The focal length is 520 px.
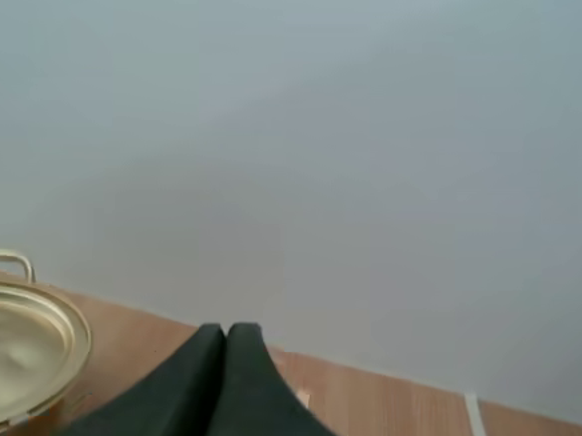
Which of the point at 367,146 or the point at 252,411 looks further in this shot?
the point at 367,146

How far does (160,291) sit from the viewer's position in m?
0.537

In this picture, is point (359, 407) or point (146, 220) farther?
point (146, 220)

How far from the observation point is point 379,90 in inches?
17.05

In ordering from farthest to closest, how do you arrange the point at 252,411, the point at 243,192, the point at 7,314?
the point at 243,192 → the point at 7,314 → the point at 252,411

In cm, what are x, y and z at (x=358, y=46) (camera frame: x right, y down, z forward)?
(5.5, -14.2, 42.3)

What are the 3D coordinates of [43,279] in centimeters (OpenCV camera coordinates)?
(-26.7, 6.6, 55.5)

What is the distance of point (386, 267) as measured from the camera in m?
0.489

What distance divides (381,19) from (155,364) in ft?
1.177

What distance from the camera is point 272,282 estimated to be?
0.513 m

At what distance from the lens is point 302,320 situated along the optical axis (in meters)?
0.522

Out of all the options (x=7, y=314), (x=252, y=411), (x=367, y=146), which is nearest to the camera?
(x=252, y=411)

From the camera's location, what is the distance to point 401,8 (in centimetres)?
40.8

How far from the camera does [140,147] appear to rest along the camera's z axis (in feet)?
1.591

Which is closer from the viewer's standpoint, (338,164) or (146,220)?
(338,164)

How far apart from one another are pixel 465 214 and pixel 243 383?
0.409m

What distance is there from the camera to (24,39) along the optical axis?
46.6 cm

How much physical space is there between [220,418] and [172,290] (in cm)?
47.7

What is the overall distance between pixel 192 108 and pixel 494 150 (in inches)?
10.45

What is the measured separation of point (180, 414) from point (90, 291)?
1.704ft

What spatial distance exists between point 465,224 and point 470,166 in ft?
0.177

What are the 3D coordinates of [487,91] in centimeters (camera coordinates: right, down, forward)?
(16.1, -10.4, 42.1)

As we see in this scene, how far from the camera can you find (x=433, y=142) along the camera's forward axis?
0.442 meters
